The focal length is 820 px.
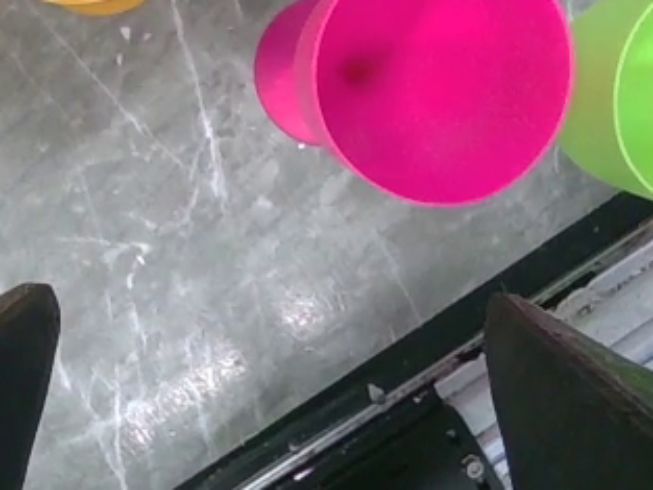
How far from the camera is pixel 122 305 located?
0.411 metres

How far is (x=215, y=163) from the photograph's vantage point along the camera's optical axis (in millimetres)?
406

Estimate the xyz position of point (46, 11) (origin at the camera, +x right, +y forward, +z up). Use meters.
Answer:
(-0.132, 0.373, 0.111)

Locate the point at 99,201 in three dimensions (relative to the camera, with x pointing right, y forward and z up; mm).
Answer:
(-113, 397, 22)

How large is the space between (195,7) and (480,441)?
0.927 feet

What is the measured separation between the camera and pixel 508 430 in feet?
0.457

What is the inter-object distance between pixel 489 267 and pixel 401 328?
0.190 ft

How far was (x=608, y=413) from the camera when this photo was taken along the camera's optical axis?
10.1 cm

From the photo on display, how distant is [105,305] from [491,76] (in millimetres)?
224

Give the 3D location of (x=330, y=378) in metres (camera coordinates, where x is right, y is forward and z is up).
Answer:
(0.002, 0.444, -0.071)

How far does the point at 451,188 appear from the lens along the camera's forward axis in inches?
10.64

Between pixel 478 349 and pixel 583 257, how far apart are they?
80 millimetres

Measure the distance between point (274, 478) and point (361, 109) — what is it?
0.216m

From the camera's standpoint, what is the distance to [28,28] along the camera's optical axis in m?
0.373

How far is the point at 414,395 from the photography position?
457 millimetres

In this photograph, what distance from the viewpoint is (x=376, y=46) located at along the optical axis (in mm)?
343

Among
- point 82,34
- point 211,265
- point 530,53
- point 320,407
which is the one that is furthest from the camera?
point 320,407

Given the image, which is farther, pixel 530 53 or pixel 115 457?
pixel 115 457

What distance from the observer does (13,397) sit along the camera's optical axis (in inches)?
4.76

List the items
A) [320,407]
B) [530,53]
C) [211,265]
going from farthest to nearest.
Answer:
[320,407] > [211,265] > [530,53]

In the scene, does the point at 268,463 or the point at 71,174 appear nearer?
the point at 71,174

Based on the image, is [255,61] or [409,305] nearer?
[255,61]

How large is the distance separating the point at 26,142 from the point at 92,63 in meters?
0.050
